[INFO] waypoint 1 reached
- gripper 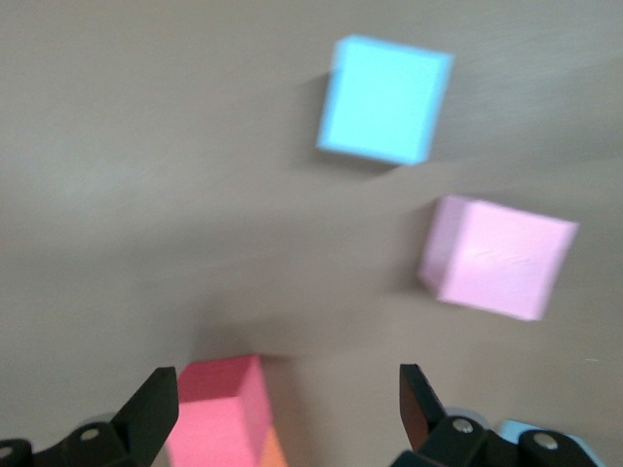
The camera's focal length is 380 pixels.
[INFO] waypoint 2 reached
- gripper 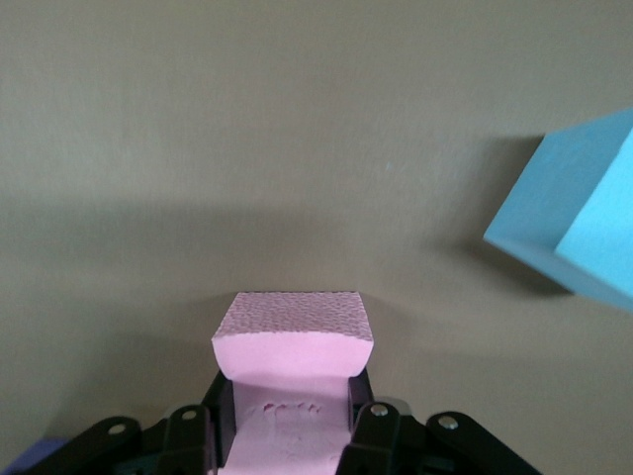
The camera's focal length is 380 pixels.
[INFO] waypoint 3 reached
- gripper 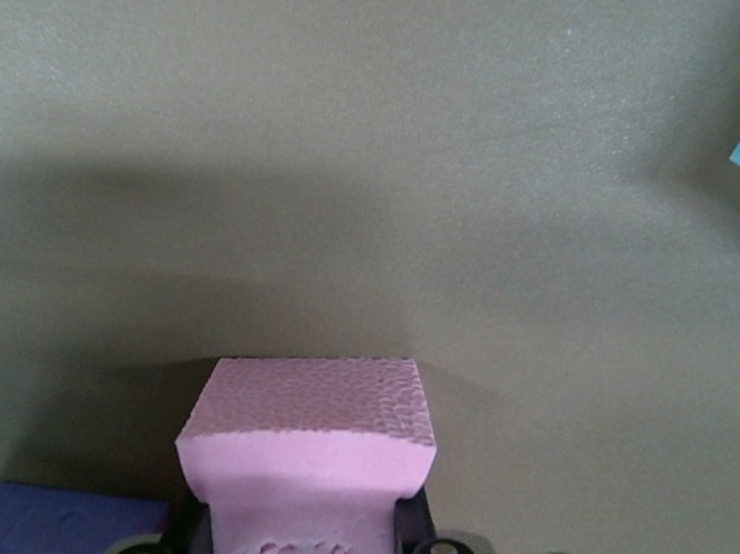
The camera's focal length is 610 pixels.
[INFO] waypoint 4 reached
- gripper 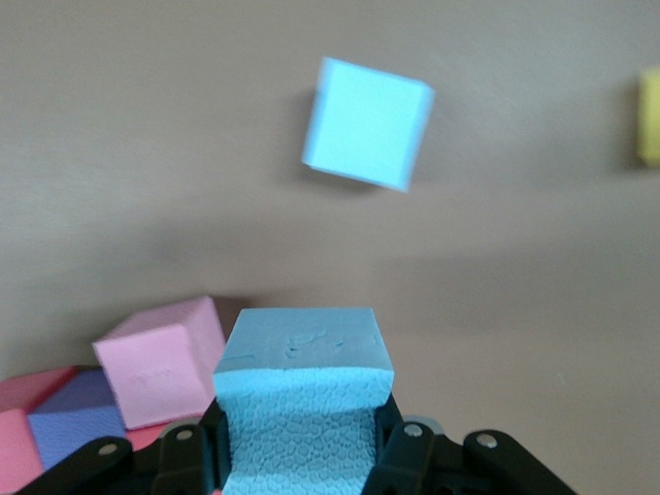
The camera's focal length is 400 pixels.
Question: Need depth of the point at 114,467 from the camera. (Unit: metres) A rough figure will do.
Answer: 0.10 meters

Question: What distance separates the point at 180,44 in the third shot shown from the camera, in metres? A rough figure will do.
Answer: 0.18 meters

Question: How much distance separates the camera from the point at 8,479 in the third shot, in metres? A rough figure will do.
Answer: 0.20 meters

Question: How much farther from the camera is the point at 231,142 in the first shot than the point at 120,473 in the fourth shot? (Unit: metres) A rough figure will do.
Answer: 0.18 meters

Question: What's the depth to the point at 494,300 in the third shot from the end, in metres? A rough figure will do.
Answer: 0.19 meters

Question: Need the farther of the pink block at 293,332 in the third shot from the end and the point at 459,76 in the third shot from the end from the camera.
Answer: The point at 459,76 in the third shot from the end

